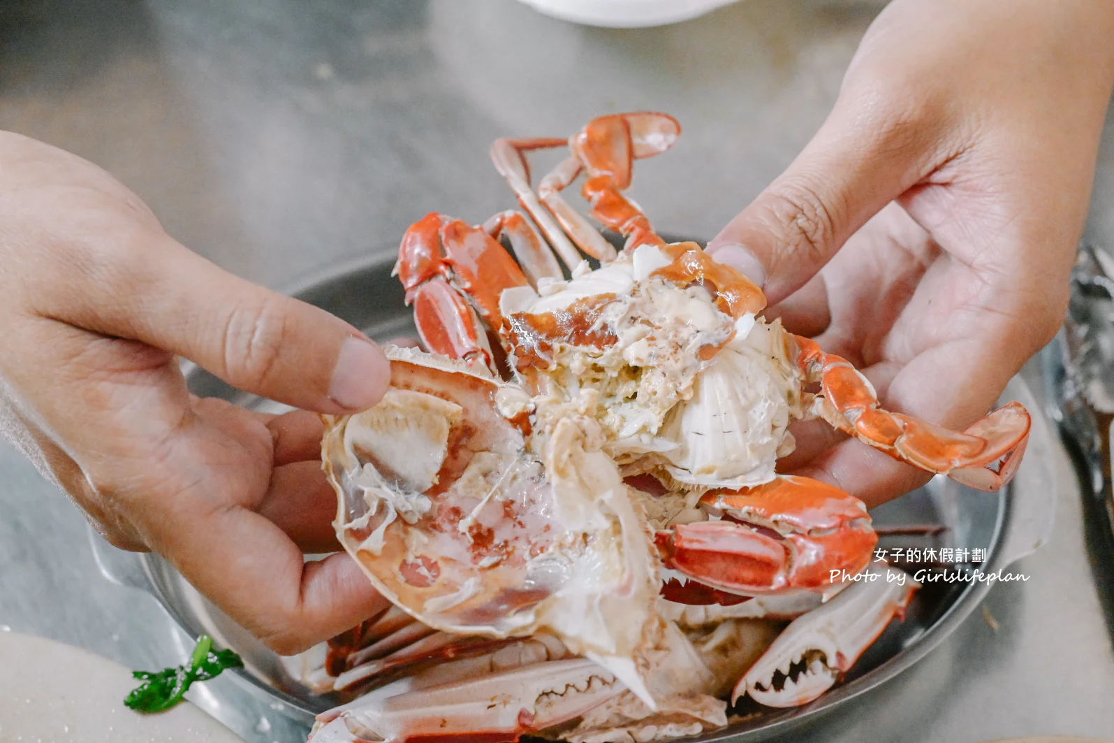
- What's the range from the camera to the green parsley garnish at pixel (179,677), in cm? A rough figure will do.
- ~26 cm.
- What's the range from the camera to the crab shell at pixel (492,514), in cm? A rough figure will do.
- ~22 cm.
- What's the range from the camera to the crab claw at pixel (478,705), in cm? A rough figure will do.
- ~26 cm.
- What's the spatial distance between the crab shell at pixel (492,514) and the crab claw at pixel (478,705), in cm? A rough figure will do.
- ~7 cm.
